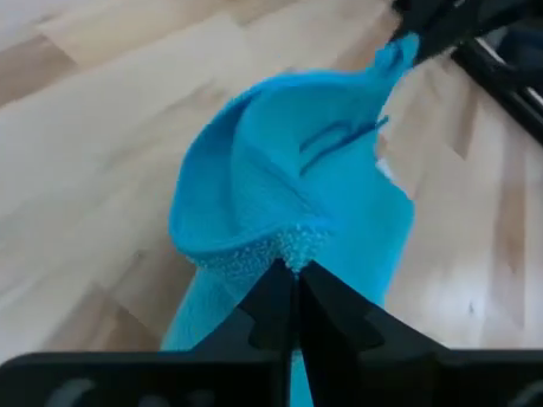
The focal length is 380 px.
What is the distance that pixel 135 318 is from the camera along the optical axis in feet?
0.53

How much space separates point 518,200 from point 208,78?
36.5cm

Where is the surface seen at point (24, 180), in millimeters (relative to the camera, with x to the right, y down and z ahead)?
(-110, -10, 165)

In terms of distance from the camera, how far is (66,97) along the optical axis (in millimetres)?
197

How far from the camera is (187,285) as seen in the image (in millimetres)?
180

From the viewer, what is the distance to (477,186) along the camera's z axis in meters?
0.39

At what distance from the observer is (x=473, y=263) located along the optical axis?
12.59 inches

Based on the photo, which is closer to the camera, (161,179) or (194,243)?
(194,243)

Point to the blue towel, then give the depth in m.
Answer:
(286, 249), 0.107 m

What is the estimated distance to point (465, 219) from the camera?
34.9 cm

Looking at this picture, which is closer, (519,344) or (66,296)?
(66,296)

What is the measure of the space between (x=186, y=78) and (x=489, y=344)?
0.924ft

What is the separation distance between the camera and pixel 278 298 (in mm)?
78

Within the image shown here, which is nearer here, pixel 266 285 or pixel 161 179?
pixel 266 285

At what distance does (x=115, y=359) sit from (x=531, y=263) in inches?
16.98

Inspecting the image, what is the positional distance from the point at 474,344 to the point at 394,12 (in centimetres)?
44.7

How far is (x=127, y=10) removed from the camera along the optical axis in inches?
10.09

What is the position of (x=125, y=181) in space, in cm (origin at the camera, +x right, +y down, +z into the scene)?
(-7.4, -1.1, 19.1)
